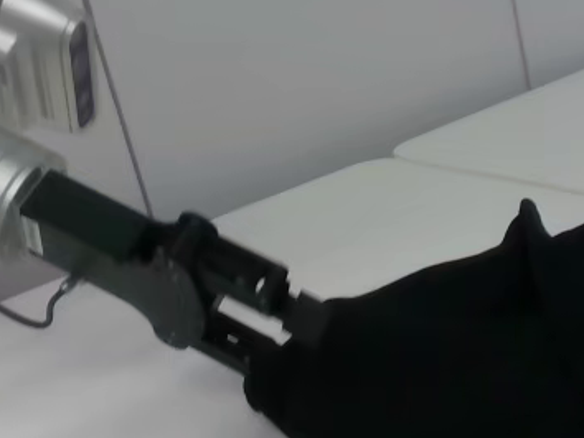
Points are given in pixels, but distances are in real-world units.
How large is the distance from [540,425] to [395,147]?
21.15 inches

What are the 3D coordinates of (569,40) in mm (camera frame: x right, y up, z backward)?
(273, 176, -978)

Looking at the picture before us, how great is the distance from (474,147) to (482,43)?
0.17m

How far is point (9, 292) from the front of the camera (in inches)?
31.58

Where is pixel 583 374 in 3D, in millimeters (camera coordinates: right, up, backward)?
(126, -67, -440)

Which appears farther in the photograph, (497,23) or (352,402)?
(497,23)

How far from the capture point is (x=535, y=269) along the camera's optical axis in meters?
0.54

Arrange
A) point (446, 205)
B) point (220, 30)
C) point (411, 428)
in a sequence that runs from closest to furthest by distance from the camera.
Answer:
point (411, 428) → point (446, 205) → point (220, 30)

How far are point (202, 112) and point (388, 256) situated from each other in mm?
274

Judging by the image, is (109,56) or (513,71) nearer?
(109,56)

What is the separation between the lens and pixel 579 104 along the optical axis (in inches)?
33.80

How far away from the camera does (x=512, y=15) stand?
94.5cm

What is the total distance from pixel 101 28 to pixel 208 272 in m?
0.41

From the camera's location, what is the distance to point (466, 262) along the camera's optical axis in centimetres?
56.3

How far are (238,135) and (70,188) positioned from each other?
0.43 metres

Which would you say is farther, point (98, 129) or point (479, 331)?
point (98, 129)

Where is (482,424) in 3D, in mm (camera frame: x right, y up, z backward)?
(80, -86, -424)

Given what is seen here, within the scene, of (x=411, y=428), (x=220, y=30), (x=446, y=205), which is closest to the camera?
(x=411, y=428)

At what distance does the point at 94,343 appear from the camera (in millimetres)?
623

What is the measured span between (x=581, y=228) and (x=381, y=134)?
0.35 m

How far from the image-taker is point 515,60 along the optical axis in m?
0.96

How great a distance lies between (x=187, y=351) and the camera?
57.3cm

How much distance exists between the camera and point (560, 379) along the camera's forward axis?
0.44 meters
